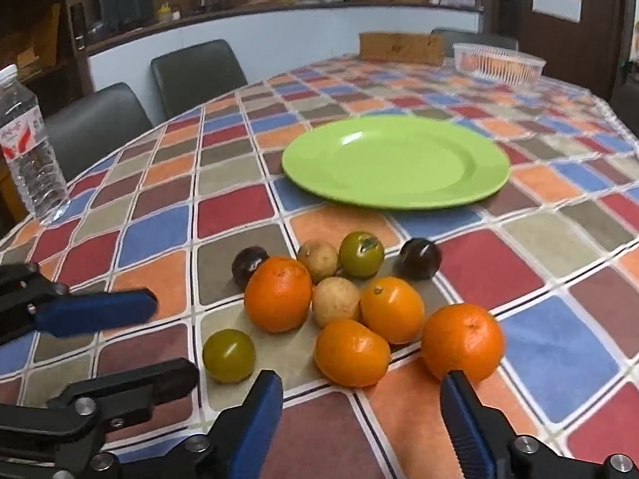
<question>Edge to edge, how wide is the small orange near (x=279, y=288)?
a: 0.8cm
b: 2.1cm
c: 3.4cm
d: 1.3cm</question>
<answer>c</answer>
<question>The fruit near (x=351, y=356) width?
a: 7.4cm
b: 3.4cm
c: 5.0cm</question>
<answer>b</answer>
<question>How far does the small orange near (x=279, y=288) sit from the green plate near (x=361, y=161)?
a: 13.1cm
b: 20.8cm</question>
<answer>b</answer>
